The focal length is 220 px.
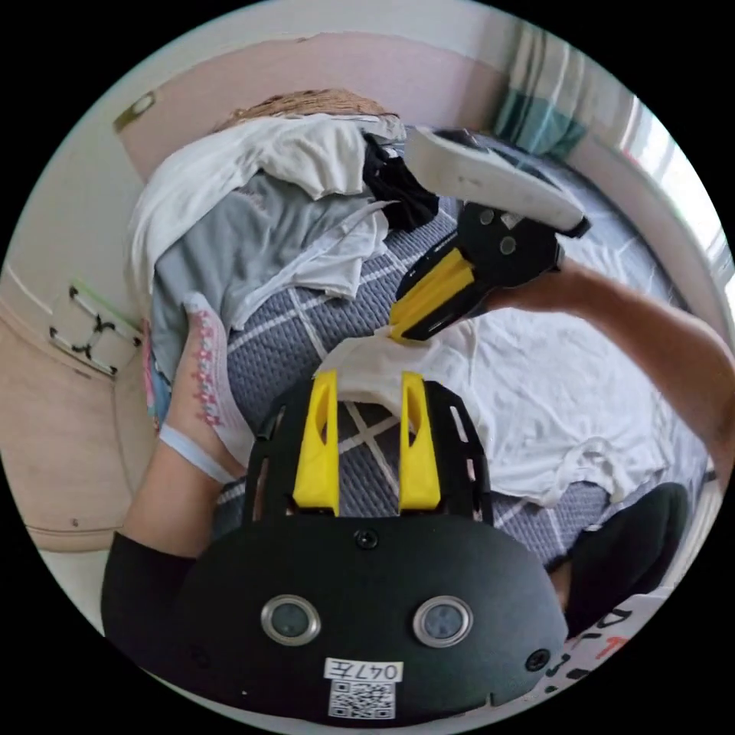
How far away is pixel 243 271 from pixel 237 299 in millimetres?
49

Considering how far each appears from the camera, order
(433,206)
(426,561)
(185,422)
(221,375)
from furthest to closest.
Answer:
(433,206) > (221,375) > (185,422) > (426,561)

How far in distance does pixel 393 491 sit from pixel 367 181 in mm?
473

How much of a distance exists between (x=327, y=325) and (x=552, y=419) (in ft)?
1.222

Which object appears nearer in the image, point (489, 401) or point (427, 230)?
point (489, 401)

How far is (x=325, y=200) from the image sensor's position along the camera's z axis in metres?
0.281

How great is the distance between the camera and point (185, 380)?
0.699ft

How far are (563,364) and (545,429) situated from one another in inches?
4.79

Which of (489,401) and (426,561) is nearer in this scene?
(426,561)

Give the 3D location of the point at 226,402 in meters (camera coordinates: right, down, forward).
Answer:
(-0.190, 0.037, 0.244)

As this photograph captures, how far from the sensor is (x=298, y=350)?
294mm

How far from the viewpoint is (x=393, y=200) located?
29.2 cm

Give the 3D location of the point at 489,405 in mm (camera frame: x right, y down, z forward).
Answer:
(163, 43, 267)

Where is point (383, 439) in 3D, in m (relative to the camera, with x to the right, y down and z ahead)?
(0.016, 0.081, 0.261)

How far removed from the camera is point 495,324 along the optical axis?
0.973ft

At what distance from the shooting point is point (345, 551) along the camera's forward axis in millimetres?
43

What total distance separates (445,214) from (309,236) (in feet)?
0.957

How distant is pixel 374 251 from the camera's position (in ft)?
1.041

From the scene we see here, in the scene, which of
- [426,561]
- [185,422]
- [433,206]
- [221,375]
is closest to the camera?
[426,561]

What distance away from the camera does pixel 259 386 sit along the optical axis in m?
0.280

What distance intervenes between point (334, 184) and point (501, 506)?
1.778 ft

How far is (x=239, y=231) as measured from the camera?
25.9cm

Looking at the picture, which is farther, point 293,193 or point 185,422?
point 293,193
